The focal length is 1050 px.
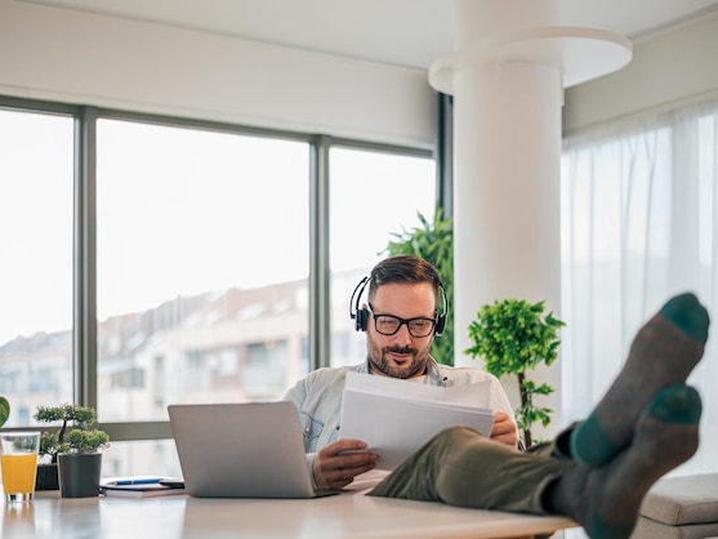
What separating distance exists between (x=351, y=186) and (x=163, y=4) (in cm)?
159

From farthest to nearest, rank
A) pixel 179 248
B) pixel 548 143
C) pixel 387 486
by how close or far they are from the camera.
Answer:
1. pixel 179 248
2. pixel 548 143
3. pixel 387 486

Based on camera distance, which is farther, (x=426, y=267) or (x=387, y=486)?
(x=426, y=267)

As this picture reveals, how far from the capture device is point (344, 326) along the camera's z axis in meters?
6.04

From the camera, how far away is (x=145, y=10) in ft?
17.0

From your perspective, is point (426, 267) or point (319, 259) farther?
point (319, 259)

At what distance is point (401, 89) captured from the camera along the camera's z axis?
6169 mm

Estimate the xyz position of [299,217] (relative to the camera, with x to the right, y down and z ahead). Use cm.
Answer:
(-34, -30, 595)

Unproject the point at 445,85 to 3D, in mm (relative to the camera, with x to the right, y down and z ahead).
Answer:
(407, -865, 4950)

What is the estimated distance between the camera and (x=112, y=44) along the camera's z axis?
5.24 meters

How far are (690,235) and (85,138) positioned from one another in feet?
10.0

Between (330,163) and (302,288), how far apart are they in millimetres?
739

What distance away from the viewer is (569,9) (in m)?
5.14

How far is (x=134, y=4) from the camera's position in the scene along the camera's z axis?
16.7 ft

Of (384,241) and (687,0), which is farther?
(384,241)

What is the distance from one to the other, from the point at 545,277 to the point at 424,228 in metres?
1.66

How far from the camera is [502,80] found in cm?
465

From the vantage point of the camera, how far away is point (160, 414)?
5430 mm

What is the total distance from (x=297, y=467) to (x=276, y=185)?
3961 mm

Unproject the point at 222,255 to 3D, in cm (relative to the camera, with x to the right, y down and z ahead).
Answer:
(-74, -7, 571)

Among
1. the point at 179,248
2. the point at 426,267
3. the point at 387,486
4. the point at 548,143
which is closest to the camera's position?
the point at 387,486

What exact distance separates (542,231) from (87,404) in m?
2.34

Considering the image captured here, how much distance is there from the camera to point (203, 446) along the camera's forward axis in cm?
211
